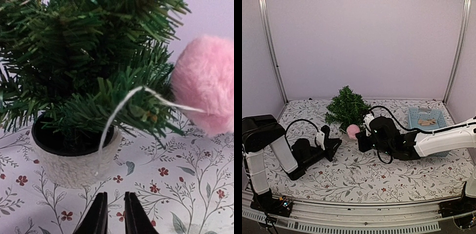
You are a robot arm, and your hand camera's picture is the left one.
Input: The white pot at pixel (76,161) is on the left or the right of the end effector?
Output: left
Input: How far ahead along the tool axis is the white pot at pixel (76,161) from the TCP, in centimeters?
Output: 5.7
